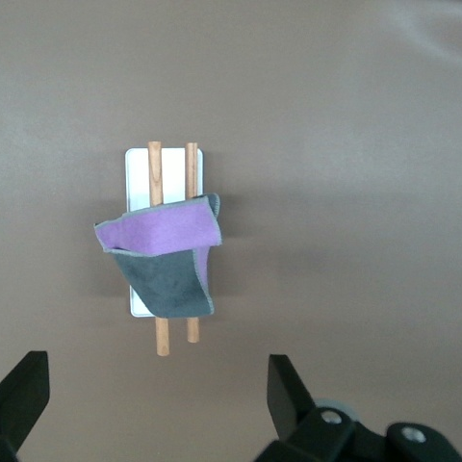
The approach depth from the fingertips to the towel located at (x=161, y=261) is about 24.2 cm.
In the end effector frame, the vertical misalignment between the approach axis and the towel located at (x=161, y=261) is 1.3 cm up.
